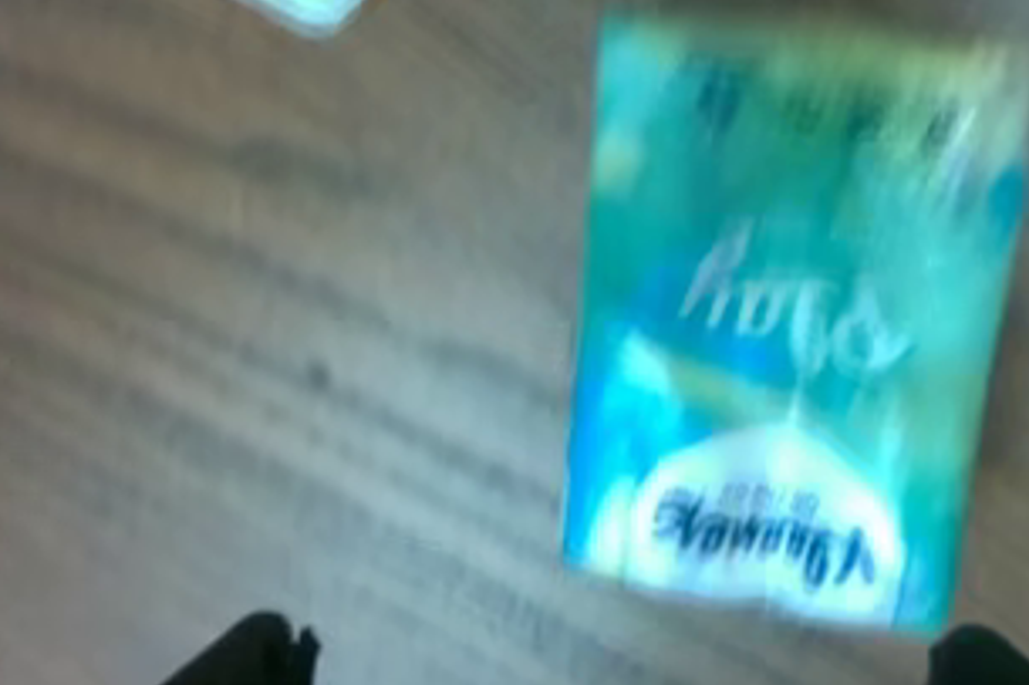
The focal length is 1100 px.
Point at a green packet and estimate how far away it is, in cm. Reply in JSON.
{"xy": [811, 143], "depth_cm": 12.4}
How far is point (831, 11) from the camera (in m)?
0.146
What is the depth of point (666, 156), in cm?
12.8
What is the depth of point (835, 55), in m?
0.121
